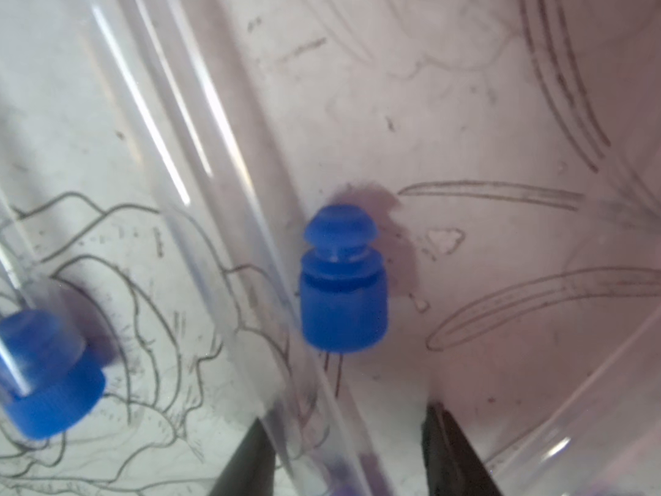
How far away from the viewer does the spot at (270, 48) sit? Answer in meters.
0.062 m
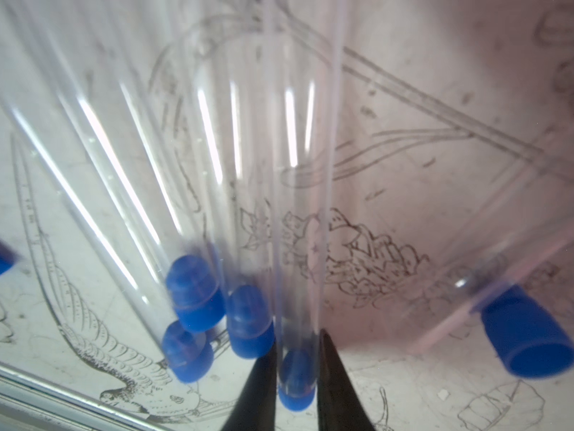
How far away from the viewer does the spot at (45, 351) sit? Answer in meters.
0.131 m
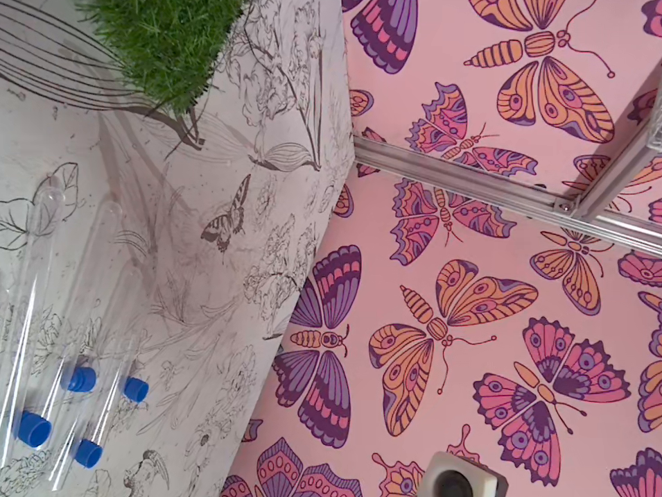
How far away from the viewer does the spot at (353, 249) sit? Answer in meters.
0.850 m
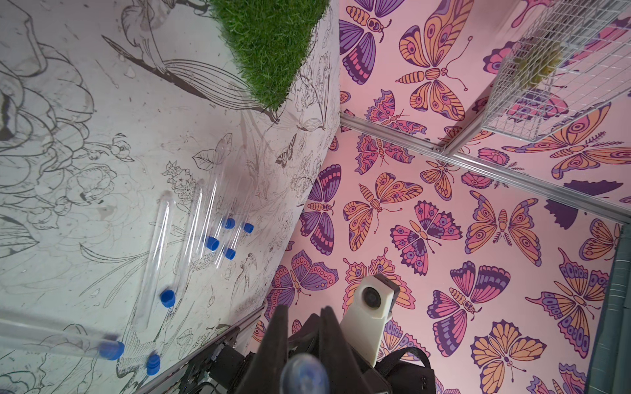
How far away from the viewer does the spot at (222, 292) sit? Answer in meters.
0.442 m
